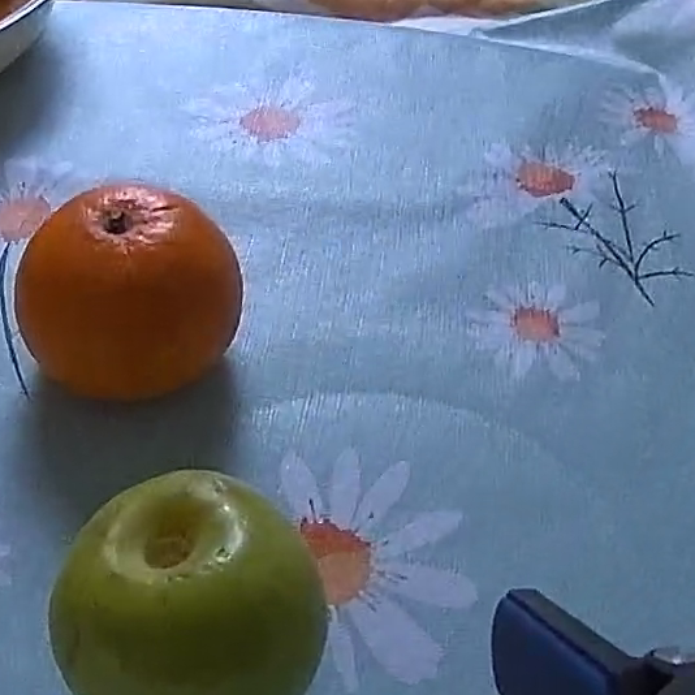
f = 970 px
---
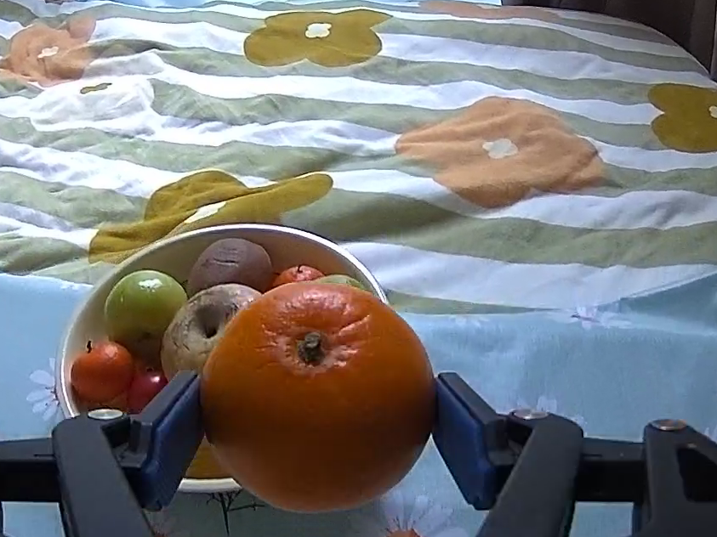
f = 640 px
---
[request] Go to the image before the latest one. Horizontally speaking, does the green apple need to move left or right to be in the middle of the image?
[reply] right
